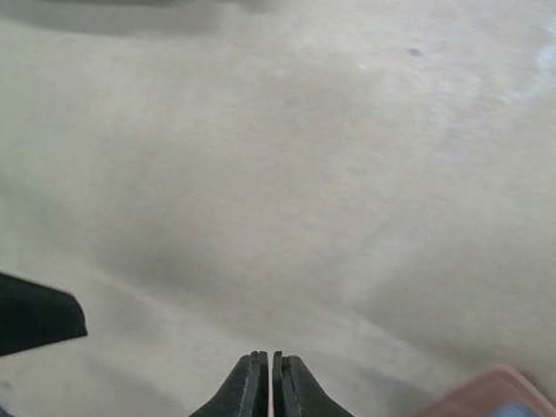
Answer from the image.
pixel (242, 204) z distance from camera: 192mm
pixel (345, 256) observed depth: 171mm
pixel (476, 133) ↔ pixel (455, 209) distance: 21mm
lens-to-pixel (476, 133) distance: 144mm
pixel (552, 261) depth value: 137mm
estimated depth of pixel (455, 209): 150mm
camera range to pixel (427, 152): 152mm
